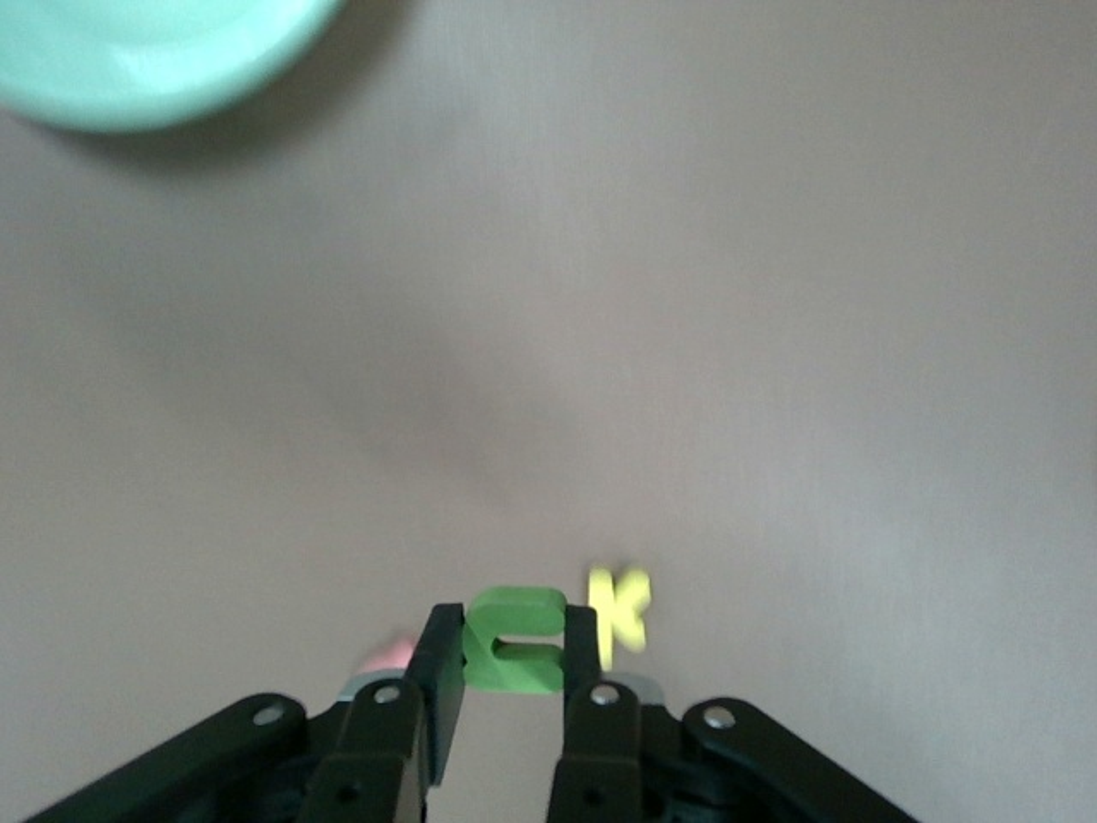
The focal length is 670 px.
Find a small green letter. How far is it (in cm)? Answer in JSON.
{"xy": [504, 609], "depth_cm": 15.0}
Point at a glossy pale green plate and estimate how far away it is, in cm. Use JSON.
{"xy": [86, 64], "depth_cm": 23.3}
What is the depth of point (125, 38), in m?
0.237
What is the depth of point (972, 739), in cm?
24.1
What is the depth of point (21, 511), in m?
0.267
